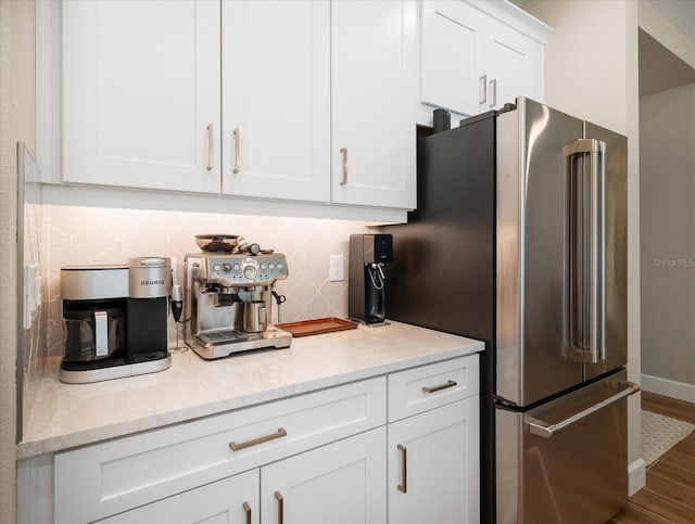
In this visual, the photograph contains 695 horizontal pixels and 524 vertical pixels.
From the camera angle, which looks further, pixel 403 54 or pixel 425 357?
pixel 403 54

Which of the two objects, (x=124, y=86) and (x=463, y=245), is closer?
(x=124, y=86)

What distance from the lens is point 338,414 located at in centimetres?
118

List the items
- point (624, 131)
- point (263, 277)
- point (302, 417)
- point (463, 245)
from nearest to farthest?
point (302, 417) < point (263, 277) < point (463, 245) < point (624, 131)

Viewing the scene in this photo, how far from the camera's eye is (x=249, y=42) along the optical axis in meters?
1.33

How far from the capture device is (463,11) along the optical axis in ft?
6.18

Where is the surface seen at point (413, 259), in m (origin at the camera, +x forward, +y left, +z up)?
(1.86, -0.31, 0.01)

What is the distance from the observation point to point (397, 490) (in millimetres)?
1307

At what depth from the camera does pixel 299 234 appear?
6.04 feet

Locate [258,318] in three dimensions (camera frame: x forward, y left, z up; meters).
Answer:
(1.48, 0.33, -0.21)

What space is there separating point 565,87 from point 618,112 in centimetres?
33

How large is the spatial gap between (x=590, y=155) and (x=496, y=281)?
24.4 inches

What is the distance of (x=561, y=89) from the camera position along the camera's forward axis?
7.39ft

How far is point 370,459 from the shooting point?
1242 millimetres

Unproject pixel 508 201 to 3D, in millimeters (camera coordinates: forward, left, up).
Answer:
(1438, -580, 219)

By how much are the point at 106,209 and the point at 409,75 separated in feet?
4.29

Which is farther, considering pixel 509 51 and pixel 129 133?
pixel 509 51

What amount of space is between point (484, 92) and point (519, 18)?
1.71 ft

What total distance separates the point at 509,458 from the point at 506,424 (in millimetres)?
116

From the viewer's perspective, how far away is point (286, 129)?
1.41m

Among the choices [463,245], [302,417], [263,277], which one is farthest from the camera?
[463,245]

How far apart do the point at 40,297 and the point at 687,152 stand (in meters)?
4.38

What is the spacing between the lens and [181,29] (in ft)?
4.00
